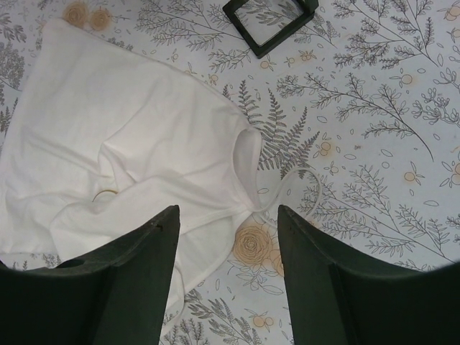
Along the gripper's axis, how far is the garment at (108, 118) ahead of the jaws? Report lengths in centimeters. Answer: 19.2 centimetres
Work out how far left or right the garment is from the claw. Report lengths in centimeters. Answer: Left by 14.9 centimetres
